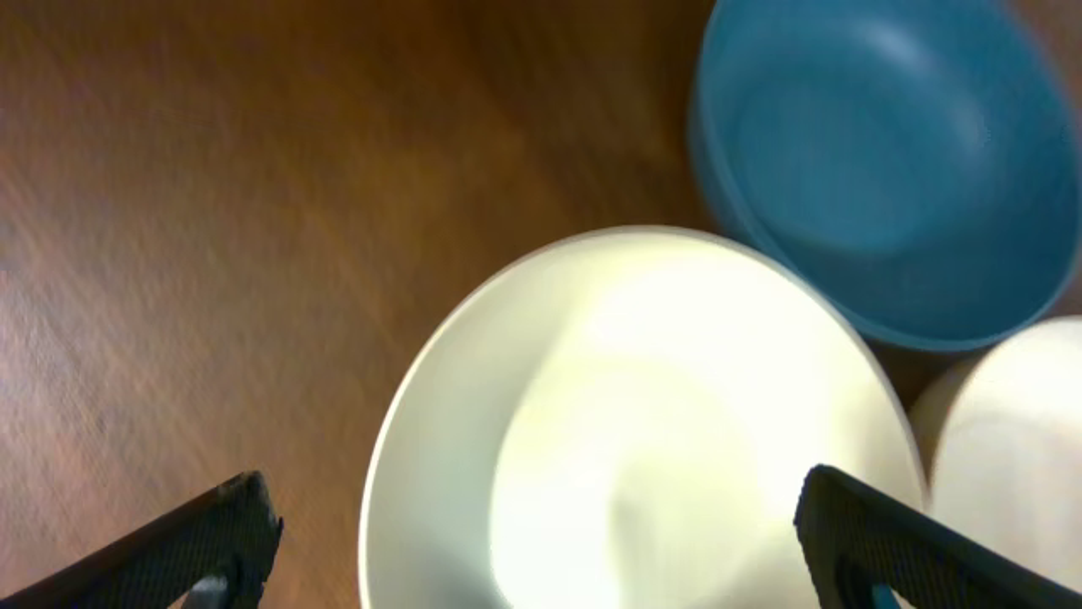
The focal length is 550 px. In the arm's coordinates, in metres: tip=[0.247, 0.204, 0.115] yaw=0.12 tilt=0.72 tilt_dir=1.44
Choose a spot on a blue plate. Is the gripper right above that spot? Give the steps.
Blue plate: pixel (881, 129)
Going straight down, the gripper lands at: (472, 466)
Offset right in the picture ≈ 0.223 m
Offset up in the picture ≈ 0.180 m
Picture right, in the arm's axes = (cos(yaw), sin(yaw)) = (cos(0.12), sin(0.12)) = (0.993, 0.120)
Picture up, in the arm's axes = (-sin(yaw), cos(yaw)) = (-0.120, 0.993)
Move = offset right × picture right + offset up × picture up = 0.223 × (0.993, 0.120) + 0.180 × (-0.120, 0.993) = (0.200, 0.205) m
Goal = tip + move = (0.247, 0.204) + (0.200, 0.205) = (0.447, 0.409) m
Distance to move = √(0.200² + 0.205²) = 0.286 m
Lined up (within 0.02 m)? 0.286 ≥ 0.02, so no
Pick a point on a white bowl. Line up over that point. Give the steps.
White bowl: pixel (633, 391)
Going straight down, the gripper lands at: (472, 466)
Offset right in the picture ≈ 0.069 m
Offset up in the picture ≈ 0.030 m
Picture right, in the arm's axes = (cos(yaw), sin(yaw)) = (cos(0.12), sin(0.12)) = (0.993, 0.120)
Picture up, in the arm's axes = (-sin(yaw), cos(yaw)) = (-0.120, 0.993)
Move = offset right × picture right + offset up × picture up = 0.069 × (0.993, 0.120) + 0.030 × (-0.120, 0.993) = (0.065, 0.038) m
Goal = tip + move = (0.247, 0.204) + (0.065, 0.038) = (0.312, 0.242) m
Distance to move = √(0.065² + 0.038²) = 0.075 m
Already lined up (within 0.02 m)? 0.075 ≥ 0.02, so no
